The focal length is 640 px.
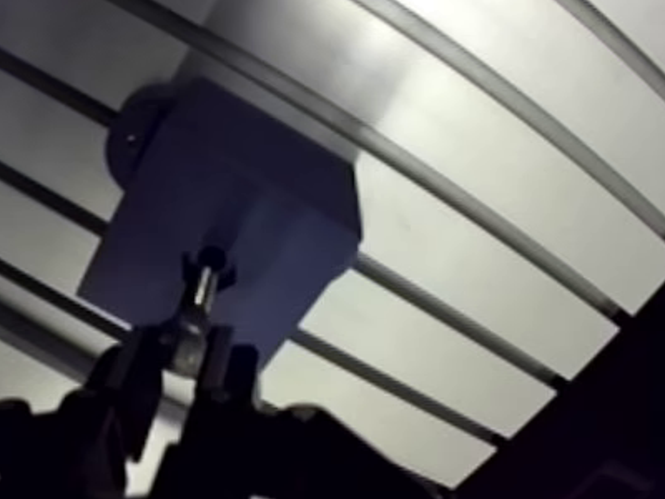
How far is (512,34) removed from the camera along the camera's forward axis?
0.799 ft

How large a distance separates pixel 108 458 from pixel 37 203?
191 mm

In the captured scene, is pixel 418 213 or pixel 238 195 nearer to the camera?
pixel 238 195

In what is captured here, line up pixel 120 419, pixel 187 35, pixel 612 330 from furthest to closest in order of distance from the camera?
pixel 612 330
pixel 187 35
pixel 120 419

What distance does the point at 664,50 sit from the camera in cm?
24.3

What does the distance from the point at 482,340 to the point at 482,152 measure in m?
0.102

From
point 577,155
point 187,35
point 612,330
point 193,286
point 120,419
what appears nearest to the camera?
point 120,419

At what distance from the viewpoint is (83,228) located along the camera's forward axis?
28.3cm

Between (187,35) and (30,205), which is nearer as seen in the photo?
(187,35)

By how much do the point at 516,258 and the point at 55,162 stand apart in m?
0.216

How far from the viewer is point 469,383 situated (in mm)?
325

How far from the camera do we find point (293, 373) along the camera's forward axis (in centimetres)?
32.1

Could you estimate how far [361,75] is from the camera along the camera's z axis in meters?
0.253

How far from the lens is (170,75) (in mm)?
251

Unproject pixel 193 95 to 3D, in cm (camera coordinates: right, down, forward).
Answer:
(-5.0, -5.7, 22.4)

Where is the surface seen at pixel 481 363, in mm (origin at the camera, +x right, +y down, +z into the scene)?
(77, 58, 319)

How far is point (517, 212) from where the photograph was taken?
280 mm

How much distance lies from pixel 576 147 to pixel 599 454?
170.4 cm

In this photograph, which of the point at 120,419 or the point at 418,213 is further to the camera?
the point at 418,213

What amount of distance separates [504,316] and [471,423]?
0.077 metres

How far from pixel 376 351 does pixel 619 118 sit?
0.162 metres

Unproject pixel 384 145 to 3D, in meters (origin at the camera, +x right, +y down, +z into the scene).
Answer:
(0.023, -0.045, 0.273)

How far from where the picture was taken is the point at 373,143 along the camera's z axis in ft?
0.892
